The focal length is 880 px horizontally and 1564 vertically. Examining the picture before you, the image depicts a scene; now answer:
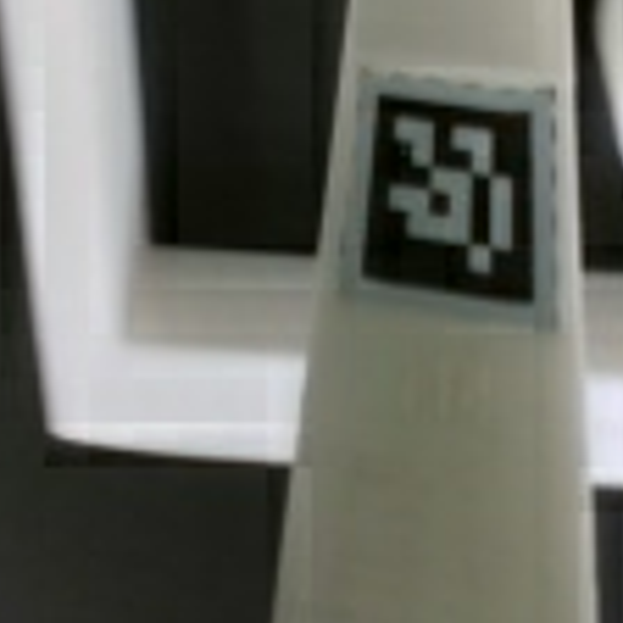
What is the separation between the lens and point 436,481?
3.38 inches

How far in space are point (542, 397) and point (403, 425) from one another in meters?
0.015

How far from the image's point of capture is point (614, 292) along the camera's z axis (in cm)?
24.4

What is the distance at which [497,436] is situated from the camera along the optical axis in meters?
0.088

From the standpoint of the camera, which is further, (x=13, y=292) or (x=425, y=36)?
(x=13, y=292)

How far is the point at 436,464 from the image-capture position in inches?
3.41

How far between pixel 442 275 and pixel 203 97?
0.160 metres

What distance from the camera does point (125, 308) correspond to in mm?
243

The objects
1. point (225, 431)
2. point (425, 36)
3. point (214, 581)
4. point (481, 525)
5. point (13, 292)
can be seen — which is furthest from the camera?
point (214, 581)

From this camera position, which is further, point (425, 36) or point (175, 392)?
point (175, 392)

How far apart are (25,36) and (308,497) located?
0.495 feet

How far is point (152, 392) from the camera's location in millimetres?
241

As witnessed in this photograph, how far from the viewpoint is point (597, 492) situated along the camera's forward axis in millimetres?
274

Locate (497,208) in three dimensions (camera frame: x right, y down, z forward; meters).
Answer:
(0.021, -0.007, 0.100)

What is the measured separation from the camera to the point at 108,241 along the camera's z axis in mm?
231

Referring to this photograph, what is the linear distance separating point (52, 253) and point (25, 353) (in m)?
0.059

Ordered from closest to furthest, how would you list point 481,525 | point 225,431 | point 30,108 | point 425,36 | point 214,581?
point 481,525
point 425,36
point 30,108
point 225,431
point 214,581

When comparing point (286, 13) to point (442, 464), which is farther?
point (286, 13)

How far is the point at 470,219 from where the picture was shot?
0.100m

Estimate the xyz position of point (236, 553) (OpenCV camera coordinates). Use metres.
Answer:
(-0.026, 0.046, 0.298)

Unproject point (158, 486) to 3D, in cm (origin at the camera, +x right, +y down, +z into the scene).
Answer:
(-5.0, 3.3, 29.2)

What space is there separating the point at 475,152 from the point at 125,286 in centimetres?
15.7

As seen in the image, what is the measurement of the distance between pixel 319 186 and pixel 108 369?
6.5cm
